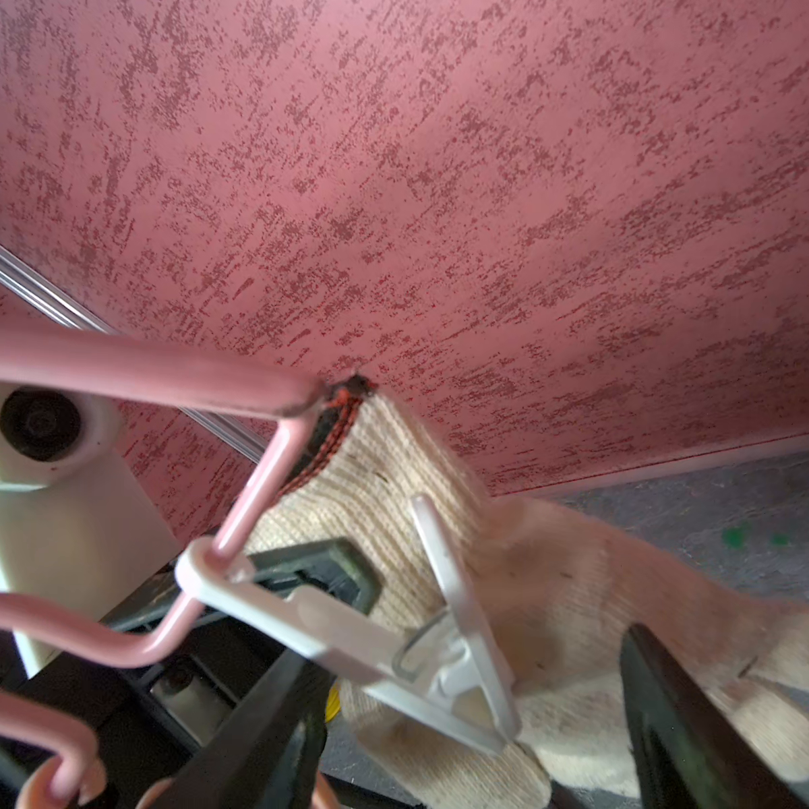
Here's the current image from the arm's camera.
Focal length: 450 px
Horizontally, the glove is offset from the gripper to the right.
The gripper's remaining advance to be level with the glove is 1.7 centimetres.
